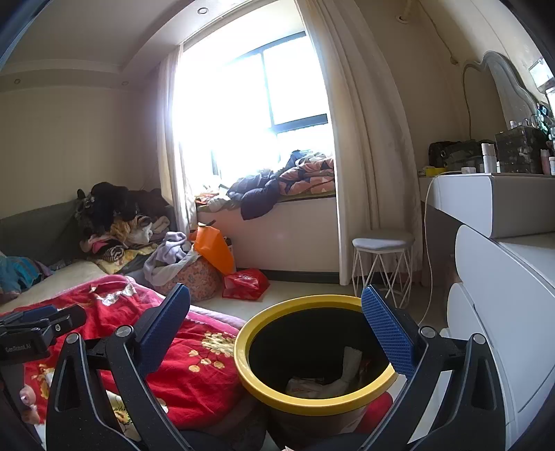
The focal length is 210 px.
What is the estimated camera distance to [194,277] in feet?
4.895

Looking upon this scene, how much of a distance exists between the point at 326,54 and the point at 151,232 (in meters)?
1.990

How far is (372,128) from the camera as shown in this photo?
1.090m

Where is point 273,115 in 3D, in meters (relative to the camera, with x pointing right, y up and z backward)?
(-0.031, 1.274, -2.192)

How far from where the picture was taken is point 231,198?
182.4cm

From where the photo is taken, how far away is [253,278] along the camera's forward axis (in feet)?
5.314

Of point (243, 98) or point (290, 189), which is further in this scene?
point (243, 98)

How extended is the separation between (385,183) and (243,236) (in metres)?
1.194

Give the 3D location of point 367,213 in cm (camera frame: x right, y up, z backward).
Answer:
(56.3, 8.4, -122.5)

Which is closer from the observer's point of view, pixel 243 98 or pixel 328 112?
pixel 328 112

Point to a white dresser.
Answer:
(503, 278)

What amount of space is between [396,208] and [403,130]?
48.2 cm

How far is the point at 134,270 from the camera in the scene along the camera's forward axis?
59.27 inches

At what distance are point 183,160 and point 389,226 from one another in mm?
1854

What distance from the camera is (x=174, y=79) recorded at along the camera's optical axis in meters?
1.663

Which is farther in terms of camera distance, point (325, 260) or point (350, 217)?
point (325, 260)

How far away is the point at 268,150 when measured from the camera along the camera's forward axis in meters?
2.286

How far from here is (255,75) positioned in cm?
214.0

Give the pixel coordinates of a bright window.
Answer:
(250, 115)

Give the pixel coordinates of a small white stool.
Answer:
(384, 263)

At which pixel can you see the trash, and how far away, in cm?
(339,385), 33.7 cm

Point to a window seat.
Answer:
[295,222]

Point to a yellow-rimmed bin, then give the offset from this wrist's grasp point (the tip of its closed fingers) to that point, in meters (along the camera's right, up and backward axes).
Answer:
(312,350), offset (0.078, -0.233, -0.275)
